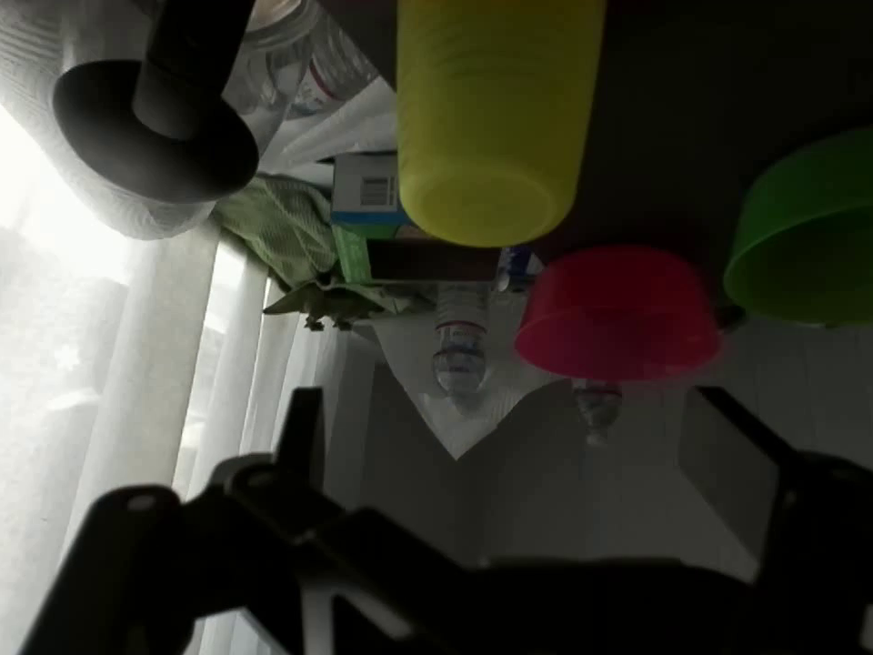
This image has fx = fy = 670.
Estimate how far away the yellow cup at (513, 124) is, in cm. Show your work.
Real span ≈ 6.0 cm
Edges: (397, 124), (588, 124)
Span in pixels = 588 - 397 = 191 px
Depth = focal length · real span / span in pixels = 670 · 6.0 / 191 = 21.0 cm
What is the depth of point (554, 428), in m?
1.342
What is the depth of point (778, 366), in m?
1.027
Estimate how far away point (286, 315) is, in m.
0.920
